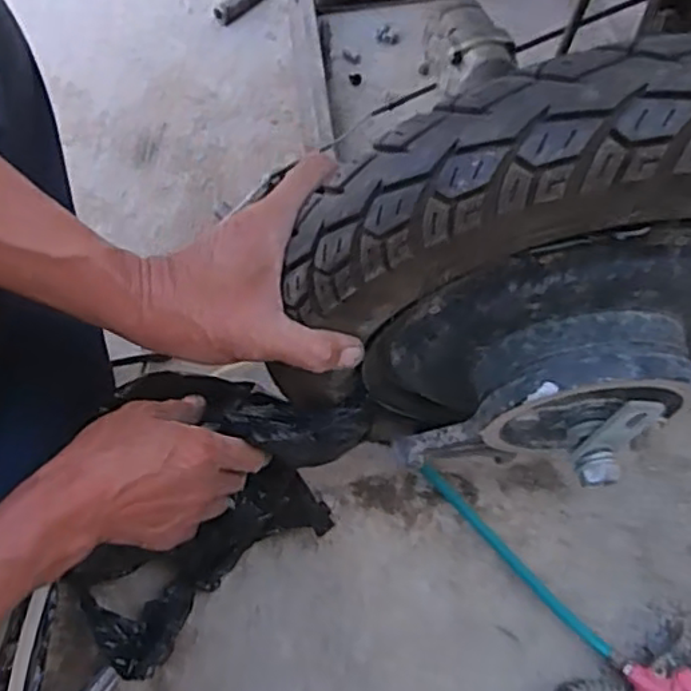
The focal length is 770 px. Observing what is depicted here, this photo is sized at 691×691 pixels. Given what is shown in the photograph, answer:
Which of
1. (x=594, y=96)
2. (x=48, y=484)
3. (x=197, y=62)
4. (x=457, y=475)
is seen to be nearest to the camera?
(x=594, y=96)

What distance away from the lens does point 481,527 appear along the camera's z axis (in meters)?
0.71

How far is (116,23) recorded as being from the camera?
3.509ft

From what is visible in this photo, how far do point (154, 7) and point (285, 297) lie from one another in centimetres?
81.7

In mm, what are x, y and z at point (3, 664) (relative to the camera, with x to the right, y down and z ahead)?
(-262, 244, 543)

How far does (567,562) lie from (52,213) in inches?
20.99

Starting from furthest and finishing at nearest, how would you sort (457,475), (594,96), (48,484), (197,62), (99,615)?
(197,62), (457,475), (99,615), (48,484), (594,96)

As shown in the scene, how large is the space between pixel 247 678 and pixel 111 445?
31.1cm

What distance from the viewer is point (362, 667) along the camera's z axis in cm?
64.7

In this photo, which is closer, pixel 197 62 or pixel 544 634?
pixel 544 634

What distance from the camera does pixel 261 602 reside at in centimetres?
67.9

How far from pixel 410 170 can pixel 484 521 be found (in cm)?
44.0

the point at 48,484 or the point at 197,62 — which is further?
the point at 197,62

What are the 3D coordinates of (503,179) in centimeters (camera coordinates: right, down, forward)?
(6.7, -7.0, 35.1)

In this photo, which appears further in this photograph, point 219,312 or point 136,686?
point 136,686

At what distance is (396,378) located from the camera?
555mm

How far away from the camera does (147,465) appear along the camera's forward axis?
18.20 inches

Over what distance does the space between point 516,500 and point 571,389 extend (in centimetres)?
32.6

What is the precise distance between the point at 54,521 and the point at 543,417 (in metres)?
0.30

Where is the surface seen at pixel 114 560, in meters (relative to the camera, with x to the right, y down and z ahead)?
(-0.193, 0.179, 0.609)

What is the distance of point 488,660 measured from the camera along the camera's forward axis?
652mm

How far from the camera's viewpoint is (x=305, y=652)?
2.144ft

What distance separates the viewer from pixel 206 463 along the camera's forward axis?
0.49 m
